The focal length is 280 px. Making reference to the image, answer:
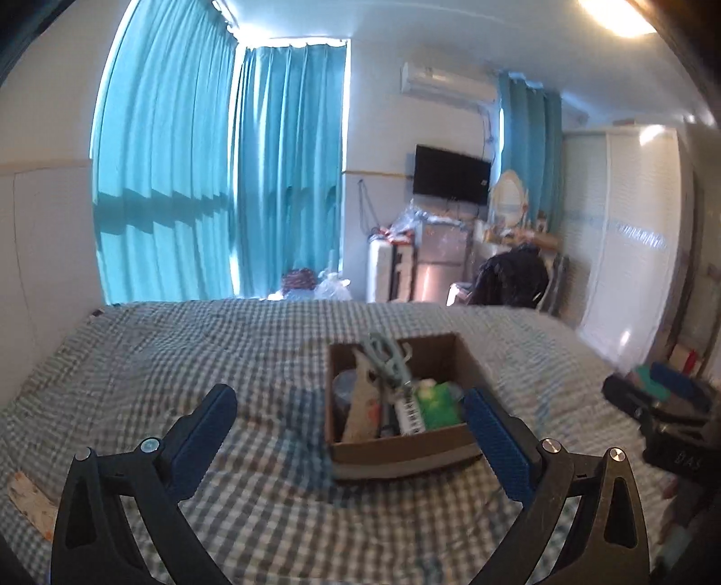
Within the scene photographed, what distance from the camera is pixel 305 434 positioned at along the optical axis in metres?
0.39

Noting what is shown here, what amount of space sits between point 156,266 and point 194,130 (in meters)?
0.85

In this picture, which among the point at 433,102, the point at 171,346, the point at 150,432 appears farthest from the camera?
the point at 433,102

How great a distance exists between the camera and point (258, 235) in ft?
7.38

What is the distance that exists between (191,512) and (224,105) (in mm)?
2377

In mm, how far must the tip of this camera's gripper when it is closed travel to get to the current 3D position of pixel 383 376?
262

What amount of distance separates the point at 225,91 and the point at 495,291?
237.8 centimetres

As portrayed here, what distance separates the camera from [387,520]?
0.27 metres

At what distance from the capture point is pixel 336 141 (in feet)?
6.69

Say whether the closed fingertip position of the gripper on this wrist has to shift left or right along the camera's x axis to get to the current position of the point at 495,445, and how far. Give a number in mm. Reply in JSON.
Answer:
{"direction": "right", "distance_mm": 50}

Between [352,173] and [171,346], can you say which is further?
[352,173]

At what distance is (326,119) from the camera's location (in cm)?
194.0

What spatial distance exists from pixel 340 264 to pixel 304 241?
15.27 inches

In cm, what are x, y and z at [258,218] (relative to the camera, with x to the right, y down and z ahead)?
(-78.1, -76.6, 219.0)

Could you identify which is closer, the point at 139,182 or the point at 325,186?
the point at 139,182

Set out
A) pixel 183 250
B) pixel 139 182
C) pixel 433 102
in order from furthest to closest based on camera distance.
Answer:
pixel 433 102 > pixel 183 250 > pixel 139 182

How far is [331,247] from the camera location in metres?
2.40

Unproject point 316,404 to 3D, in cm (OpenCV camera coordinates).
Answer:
(-5.6, 16.1, 44.0)

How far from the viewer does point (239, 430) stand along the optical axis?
1.104 feet

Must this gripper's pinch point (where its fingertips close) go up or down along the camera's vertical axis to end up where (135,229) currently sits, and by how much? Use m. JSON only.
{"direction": "up", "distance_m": 0.369}

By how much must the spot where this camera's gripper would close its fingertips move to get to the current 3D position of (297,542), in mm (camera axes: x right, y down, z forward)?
(-51, 191, 62)

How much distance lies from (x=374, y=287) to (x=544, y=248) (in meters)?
1.56

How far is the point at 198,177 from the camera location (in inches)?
53.94

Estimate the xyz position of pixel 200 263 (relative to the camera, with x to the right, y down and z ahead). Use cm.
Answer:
(-89.0, -26.7, 147.1)

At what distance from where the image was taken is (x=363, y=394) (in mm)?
330

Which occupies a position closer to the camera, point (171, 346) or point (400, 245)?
point (171, 346)

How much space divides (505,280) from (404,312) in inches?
36.56
